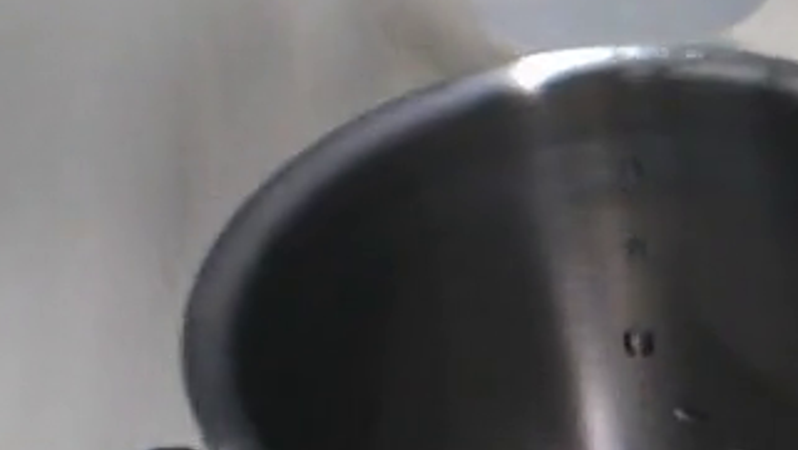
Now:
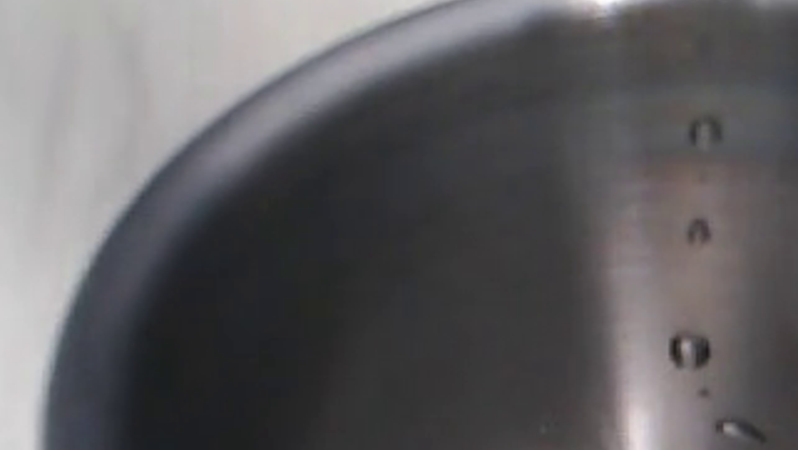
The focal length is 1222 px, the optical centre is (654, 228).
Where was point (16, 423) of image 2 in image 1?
out of view
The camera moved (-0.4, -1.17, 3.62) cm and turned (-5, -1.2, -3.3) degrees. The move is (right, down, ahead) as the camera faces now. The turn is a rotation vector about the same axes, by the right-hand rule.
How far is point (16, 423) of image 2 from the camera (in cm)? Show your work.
Same point in image 1: out of view, so can't triangulate
Estimated depth ≈ 17.6 cm
